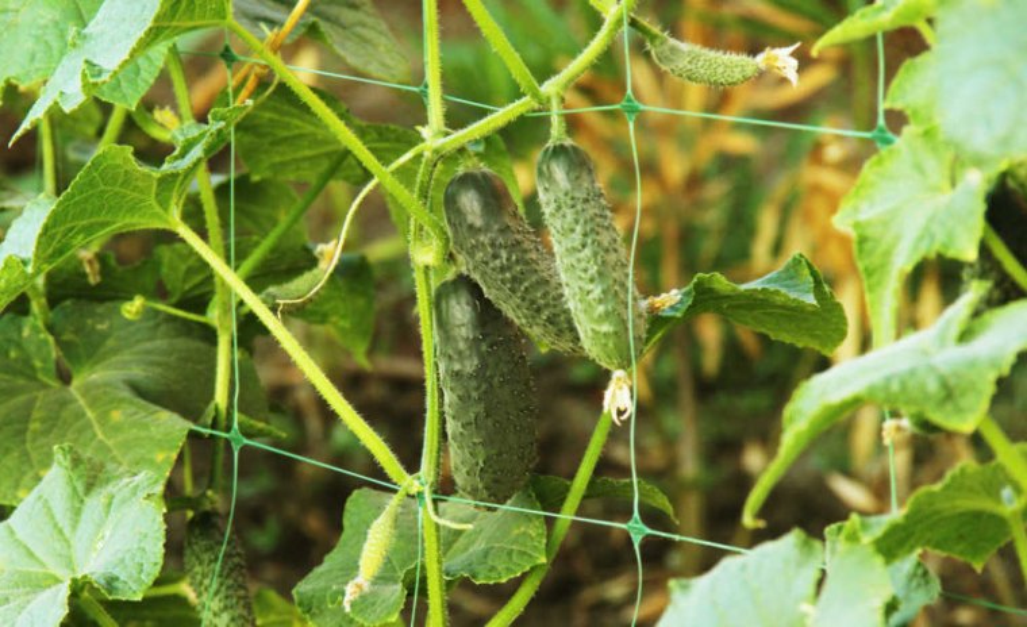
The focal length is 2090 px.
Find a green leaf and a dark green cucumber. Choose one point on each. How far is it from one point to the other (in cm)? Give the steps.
Green leaf: pixel (911, 218), depth ≈ 89.9 cm
Dark green cucumber: pixel (589, 254), depth ≈ 96.5 cm
Gap in the image plane ≈ 13.6 cm
Depth gap = 96.5 - 89.9 = 6.6 cm
Straight-line distance = √(gap in the image plane² + depth gap²) = √(13.6² + 6.6²) = 15.1 cm
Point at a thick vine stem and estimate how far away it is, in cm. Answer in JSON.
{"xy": [299, 360], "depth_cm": 104.8}
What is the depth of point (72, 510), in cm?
106.8
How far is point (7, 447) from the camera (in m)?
1.159
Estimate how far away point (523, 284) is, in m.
1.004
